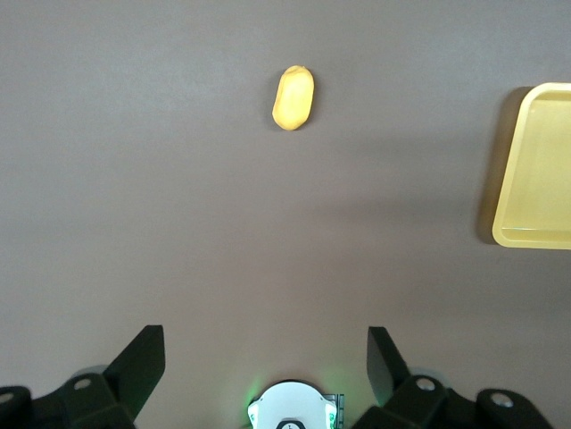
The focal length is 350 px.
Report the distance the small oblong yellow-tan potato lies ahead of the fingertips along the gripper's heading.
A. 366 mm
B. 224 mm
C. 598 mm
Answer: A
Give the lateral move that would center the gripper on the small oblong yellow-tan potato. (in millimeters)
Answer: Right 16 mm
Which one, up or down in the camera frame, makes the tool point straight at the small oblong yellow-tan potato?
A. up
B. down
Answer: A
